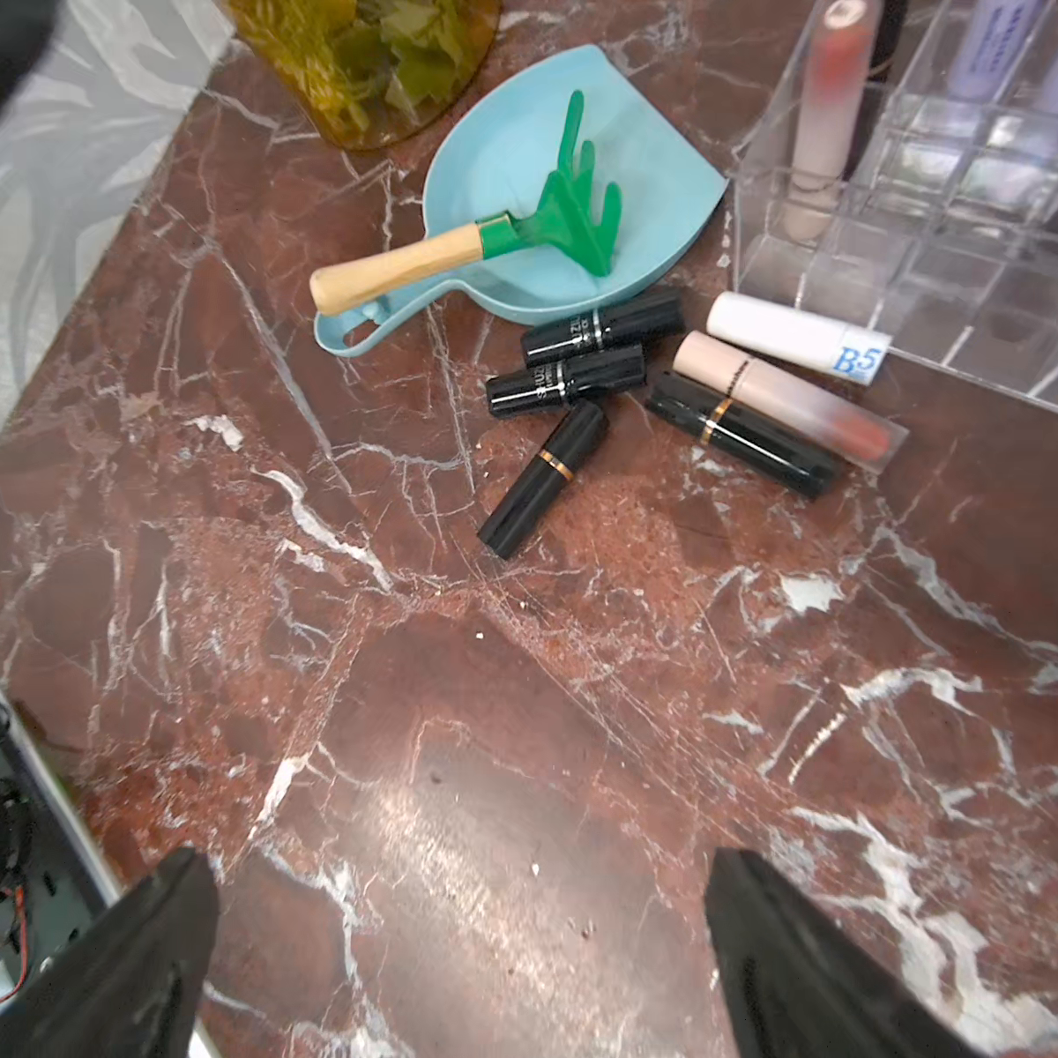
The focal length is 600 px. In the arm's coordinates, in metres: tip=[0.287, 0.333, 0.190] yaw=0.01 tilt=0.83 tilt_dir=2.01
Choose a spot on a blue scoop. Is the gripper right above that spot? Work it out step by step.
Blue scoop: pixel (498, 152)
Where the gripper would land: (632, 773)
Gap right in the picture ≈ -0.052 m
Gap up in the picture ≈ 0.311 m
Picture right, in the arm's axes = (cos(yaw), sin(yaw)) = (cos(0.01), sin(0.01)) = (1.000, 0.010)
Picture up, in the arm's axes = (-sin(yaw), cos(yaw)) = (-0.010, 1.000)
Move = gap right · picture right + gap up · picture up = -0.052 · (1.000, 0.010) + 0.311 · (-0.010, 1.000) = (-0.055, 0.310) m
New position = tip + move = (0.287, 0.333) + (-0.055, 0.310) = (0.232, 0.643) m
Distance to move = √((-0.055)² + 0.310²) = 0.315 m
Lined up (within 0.02 m)? 0.315 ≥ 0.02, so no
